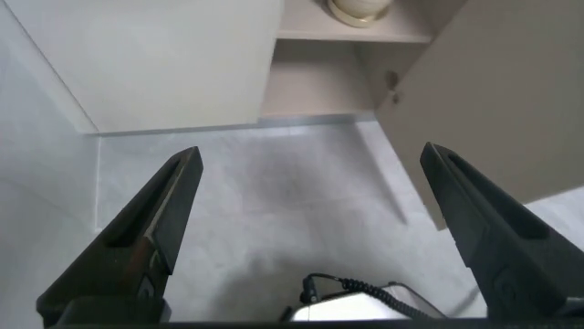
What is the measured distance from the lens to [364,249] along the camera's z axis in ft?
2.843

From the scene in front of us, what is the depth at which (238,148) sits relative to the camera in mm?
897

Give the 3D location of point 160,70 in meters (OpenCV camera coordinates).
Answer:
(-0.249, -0.184, 0.559)

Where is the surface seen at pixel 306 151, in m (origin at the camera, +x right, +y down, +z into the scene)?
(0.047, -0.052, 0.948)

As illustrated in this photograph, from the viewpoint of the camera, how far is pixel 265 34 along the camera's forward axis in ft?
1.772

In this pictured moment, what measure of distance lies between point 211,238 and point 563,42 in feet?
2.662

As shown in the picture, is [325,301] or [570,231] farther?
[570,231]

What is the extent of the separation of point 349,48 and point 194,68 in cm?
56.9

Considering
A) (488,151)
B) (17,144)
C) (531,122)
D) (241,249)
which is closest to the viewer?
(17,144)

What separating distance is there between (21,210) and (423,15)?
87.4cm

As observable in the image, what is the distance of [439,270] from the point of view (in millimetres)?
897

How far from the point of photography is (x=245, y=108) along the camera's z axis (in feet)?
2.439

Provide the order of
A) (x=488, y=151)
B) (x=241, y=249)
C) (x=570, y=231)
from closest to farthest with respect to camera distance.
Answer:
(x=488, y=151) < (x=241, y=249) < (x=570, y=231)

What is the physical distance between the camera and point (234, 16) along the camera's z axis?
0.489 m

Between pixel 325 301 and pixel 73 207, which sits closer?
pixel 325 301

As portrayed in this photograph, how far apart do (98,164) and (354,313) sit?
71.5 cm

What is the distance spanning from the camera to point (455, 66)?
639 millimetres

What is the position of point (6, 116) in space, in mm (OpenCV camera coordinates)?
(-426, -76, 437)

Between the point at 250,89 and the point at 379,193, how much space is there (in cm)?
53.1

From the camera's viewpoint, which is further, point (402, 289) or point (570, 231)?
point (570, 231)

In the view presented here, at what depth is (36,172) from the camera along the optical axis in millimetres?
506

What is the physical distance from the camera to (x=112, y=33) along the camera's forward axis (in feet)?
1.516

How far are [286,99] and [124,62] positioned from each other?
1.380 feet
